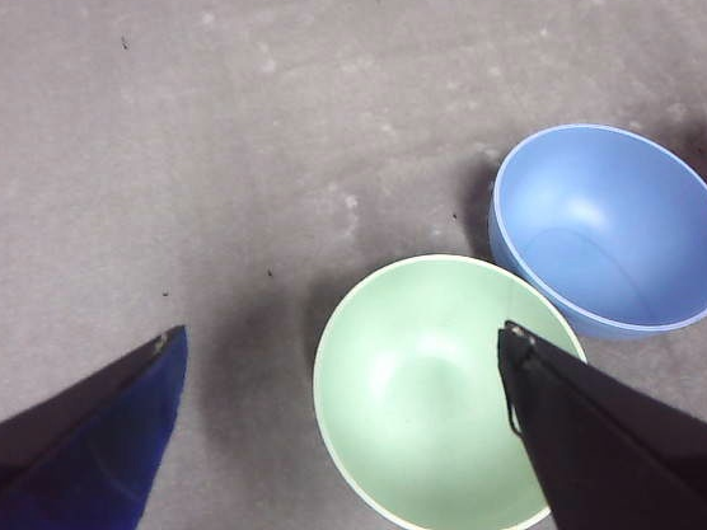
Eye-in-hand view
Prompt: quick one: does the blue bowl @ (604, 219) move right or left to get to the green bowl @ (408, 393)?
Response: left

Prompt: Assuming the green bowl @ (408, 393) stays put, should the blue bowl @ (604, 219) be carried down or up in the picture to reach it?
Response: down

